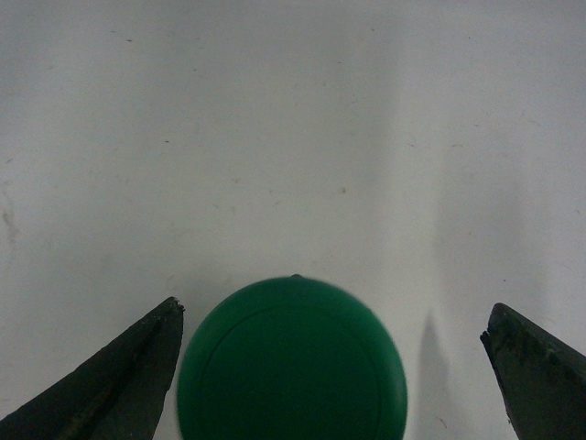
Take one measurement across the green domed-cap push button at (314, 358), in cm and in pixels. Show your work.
True size ≈ 4.4 cm
Opposite edges: (184, 358), (398, 358)
Apparent size = 398 - 184 = 214 px
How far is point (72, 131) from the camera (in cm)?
15.5
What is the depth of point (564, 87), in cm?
15.6
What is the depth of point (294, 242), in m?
0.14
